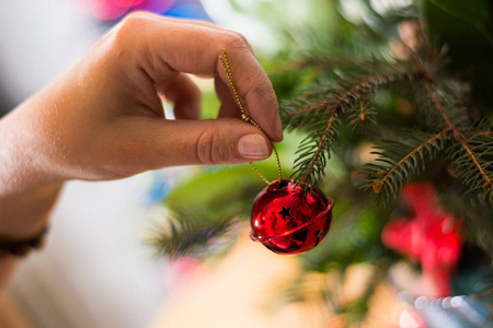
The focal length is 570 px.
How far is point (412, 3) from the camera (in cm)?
36.3
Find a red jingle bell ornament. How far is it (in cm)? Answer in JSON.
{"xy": [290, 218], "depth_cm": 24.9}
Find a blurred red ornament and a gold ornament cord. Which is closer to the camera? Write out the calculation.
Blurred red ornament: at (426, 236), depth ≈ 33.8 cm
Gold ornament cord: at (244, 114), depth ≈ 27.4 cm
Comparison: 27.4 < 33.8
Closer: gold ornament cord
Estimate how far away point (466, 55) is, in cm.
30.6
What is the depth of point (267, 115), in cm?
26.4
